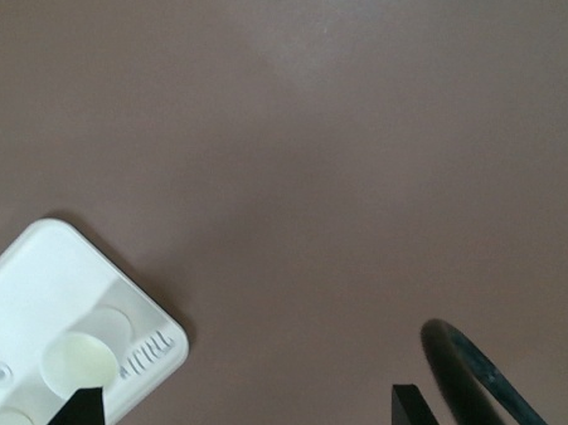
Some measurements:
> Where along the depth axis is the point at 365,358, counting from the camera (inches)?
Approximately 21.9 inches.
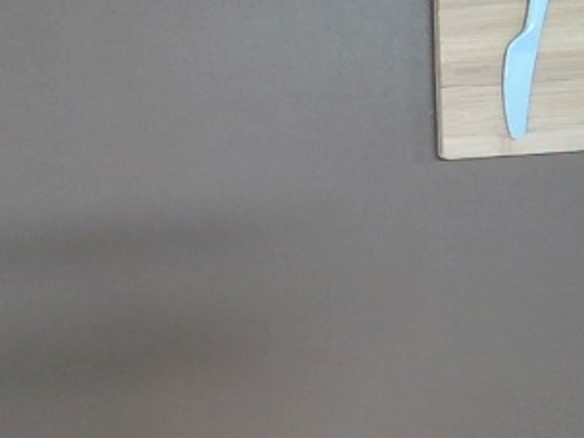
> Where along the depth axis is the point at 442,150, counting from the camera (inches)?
Approximately 23.2 inches.
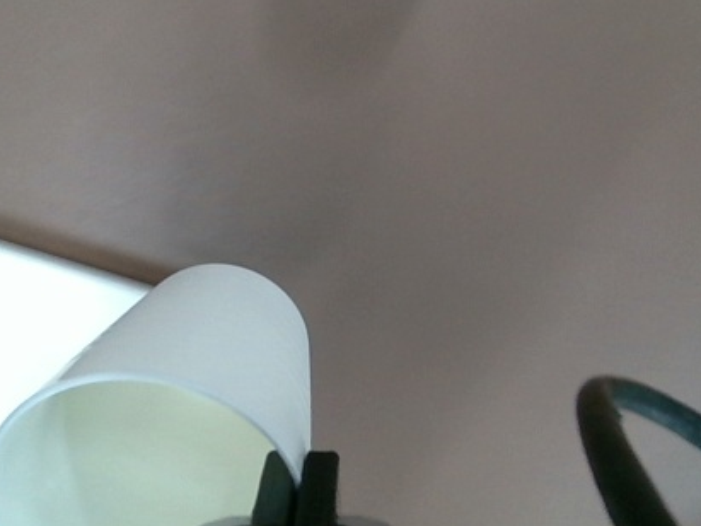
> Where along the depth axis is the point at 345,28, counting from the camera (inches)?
Approximately 11.5 inches.
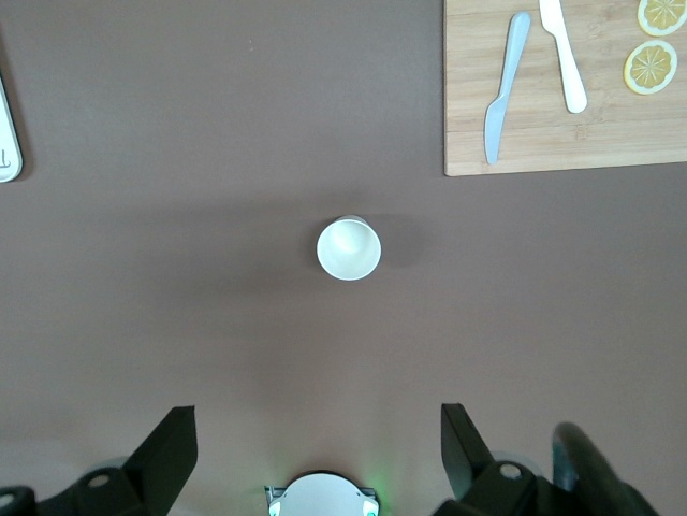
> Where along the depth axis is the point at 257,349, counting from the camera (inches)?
Approximately 24.9 inches.
